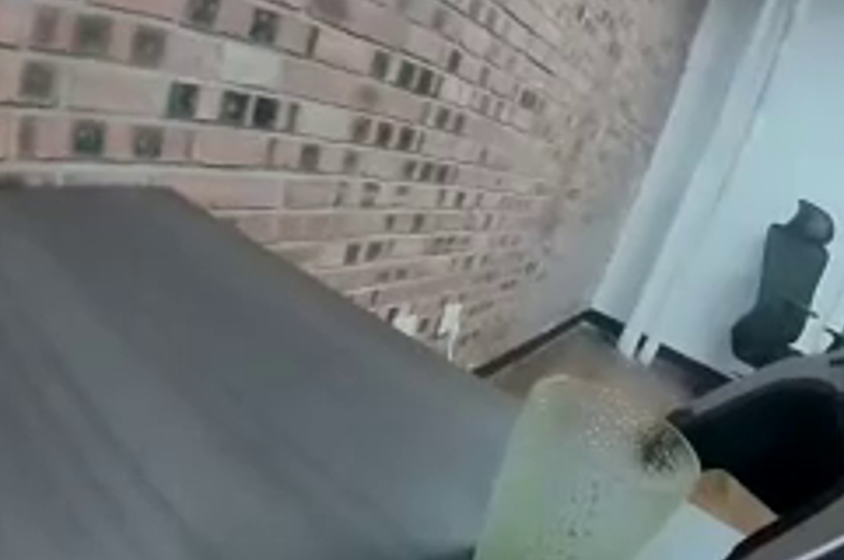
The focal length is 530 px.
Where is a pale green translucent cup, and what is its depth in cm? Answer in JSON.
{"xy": [593, 477], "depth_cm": 16.6}
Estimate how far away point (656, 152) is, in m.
2.879
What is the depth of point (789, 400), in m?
0.215
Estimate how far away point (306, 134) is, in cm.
82.7
